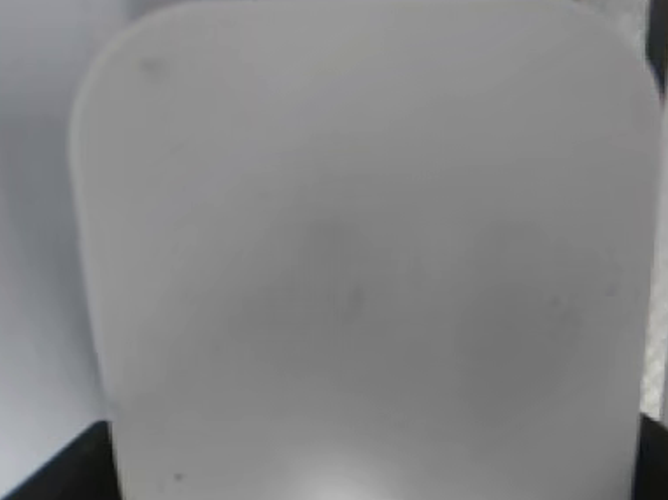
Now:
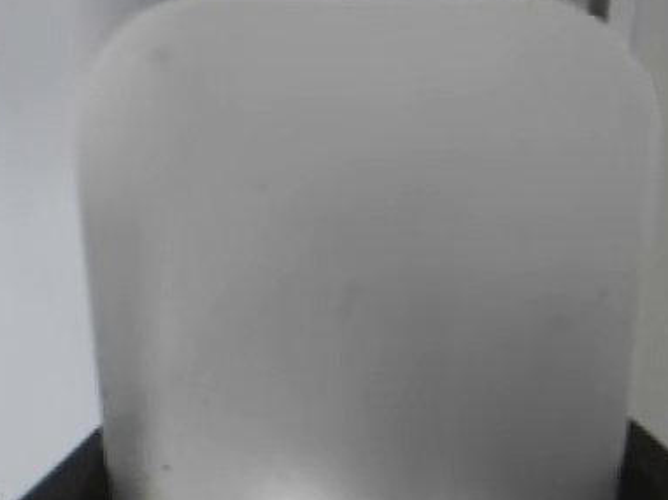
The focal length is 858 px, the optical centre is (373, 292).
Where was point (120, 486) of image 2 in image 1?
on the gripper
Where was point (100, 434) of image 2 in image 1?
on the gripper
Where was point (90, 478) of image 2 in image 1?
on the gripper
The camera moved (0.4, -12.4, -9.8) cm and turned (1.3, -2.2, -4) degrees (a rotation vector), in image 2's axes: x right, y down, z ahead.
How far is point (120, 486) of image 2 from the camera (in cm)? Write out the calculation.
In image 1: it moves with the camera, so can't triangulate
Depth by eye ≈ 10.1 cm
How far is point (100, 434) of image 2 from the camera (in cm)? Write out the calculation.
In image 1: it moves with the camera, so can't triangulate
Depth by eye ≈ 10.8 cm
